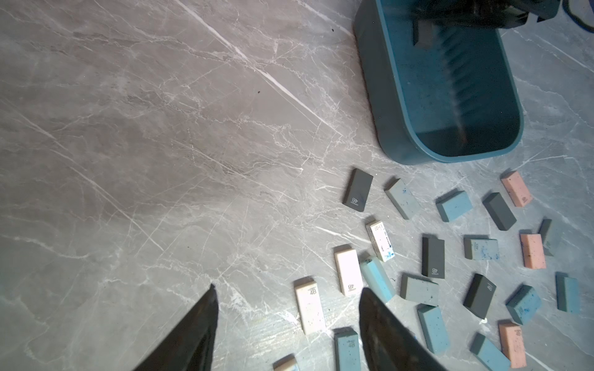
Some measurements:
The z-distance from the camera to the point at <123, 304> is 19.8 cm.
From the lens, the point at <393, 162> is about 27.8 cm away.
From where the picture was taken, the point at <251, 115> is about 24.9 cm away.
The estimated distance from the point at <393, 162> to the point at <529, 340> is 29.0 cm.
From the lens, the point at <344, 159> is about 26.4 cm away.
The camera's distance to the point at <321, 249> comes out to 24.3 cm.
As for the point at <260, 181> and the point at <529, 340>, the farther away is the point at <529, 340>.
